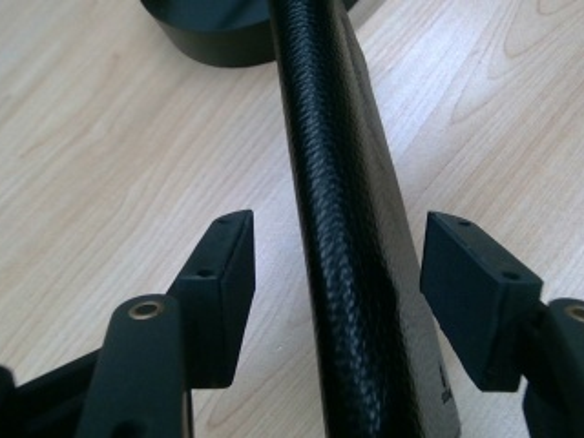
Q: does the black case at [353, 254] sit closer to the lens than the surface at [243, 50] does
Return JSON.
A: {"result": true}
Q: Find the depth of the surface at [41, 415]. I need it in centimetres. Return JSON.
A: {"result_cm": 6}
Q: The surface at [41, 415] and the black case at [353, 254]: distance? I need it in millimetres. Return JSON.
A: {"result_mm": 61}
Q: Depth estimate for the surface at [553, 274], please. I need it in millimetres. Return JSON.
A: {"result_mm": 161}
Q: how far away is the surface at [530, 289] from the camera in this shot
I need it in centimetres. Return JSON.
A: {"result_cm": 7}
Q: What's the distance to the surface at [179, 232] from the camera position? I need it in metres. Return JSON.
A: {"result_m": 0.22}
